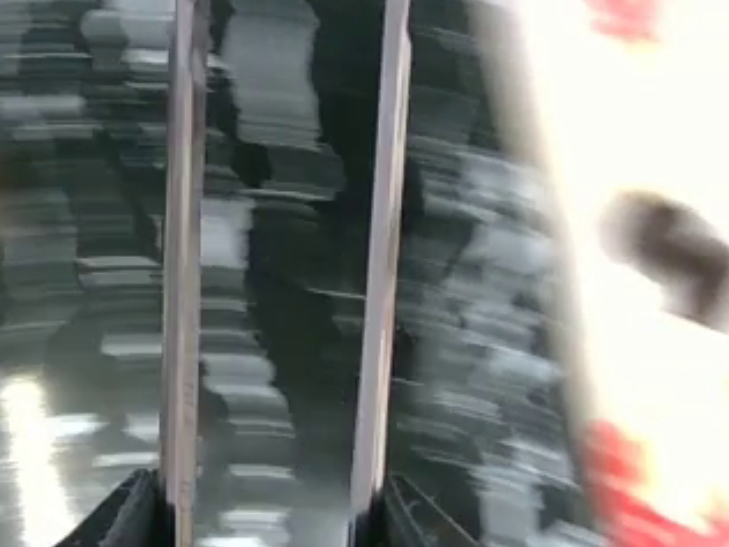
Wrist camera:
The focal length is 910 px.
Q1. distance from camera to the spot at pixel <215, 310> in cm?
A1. 36.0 centimetres

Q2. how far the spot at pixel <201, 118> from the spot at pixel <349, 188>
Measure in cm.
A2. 6.3 centimetres

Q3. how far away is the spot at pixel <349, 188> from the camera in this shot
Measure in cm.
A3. 36.1 centimetres

